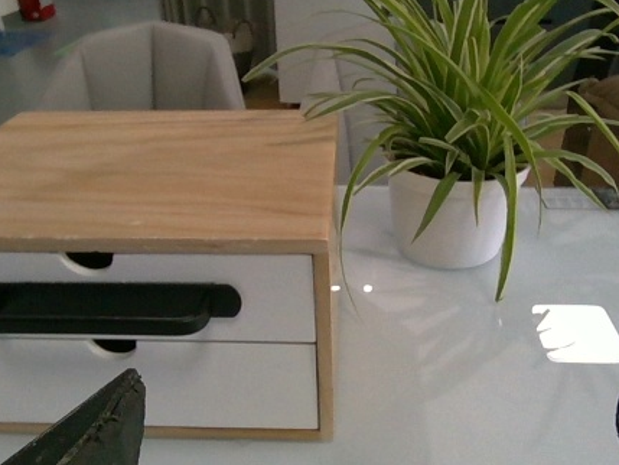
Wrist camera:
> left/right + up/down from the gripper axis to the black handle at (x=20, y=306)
Aligning the claw with the black handle at (x=20, y=306) in gripper coordinates takes 23.3 centimeters to the left and 16.0 centimeters down.
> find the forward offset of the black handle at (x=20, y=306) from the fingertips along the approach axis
Only counting the approach direction, the black handle at (x=20, y=306) is forward of the fingertip plane by 26.3 centimeters.
